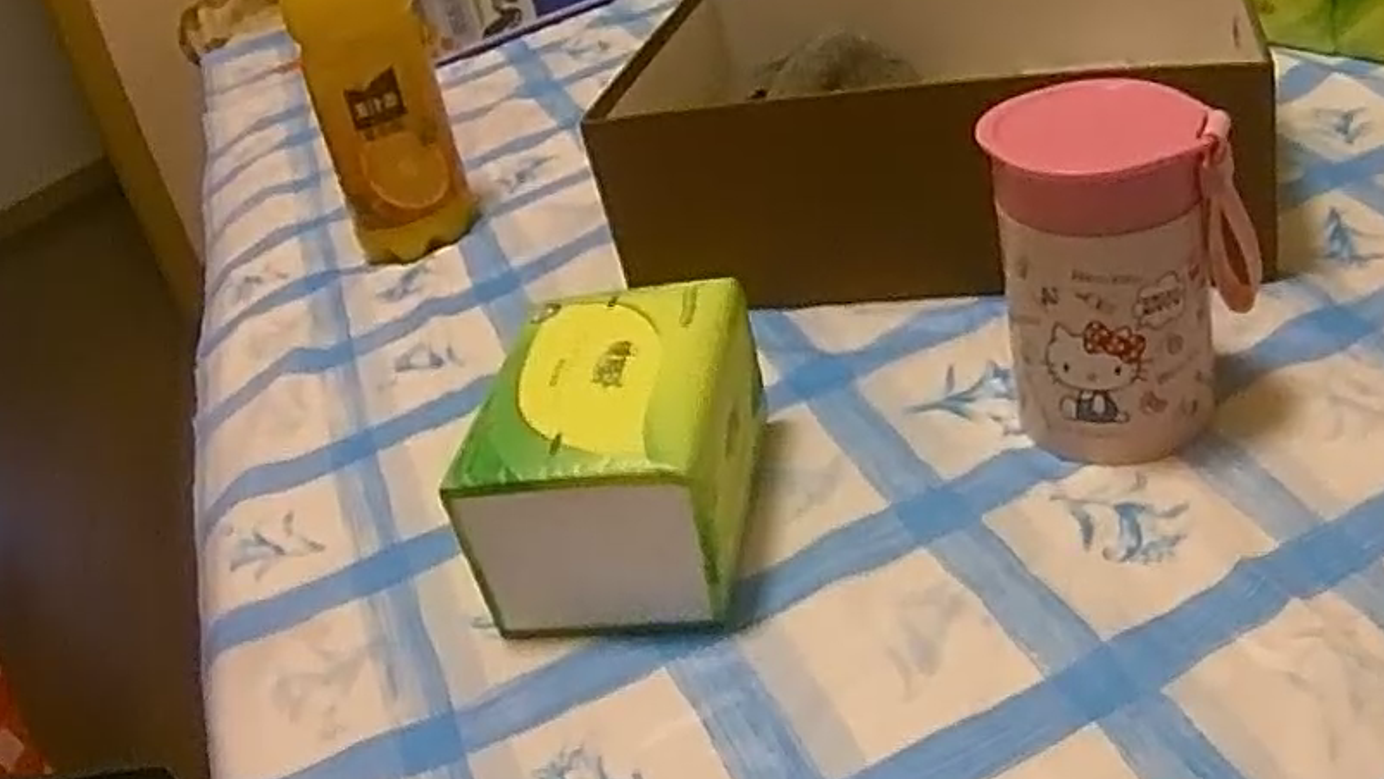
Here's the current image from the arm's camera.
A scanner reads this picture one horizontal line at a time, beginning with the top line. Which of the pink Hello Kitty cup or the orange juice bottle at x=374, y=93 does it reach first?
the orange juice bottle
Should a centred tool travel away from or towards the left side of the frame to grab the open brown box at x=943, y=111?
away from
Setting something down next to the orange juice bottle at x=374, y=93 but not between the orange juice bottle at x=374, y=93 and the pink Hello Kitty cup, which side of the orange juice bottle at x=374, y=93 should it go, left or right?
left
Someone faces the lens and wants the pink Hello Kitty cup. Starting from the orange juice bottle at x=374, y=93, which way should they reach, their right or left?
left
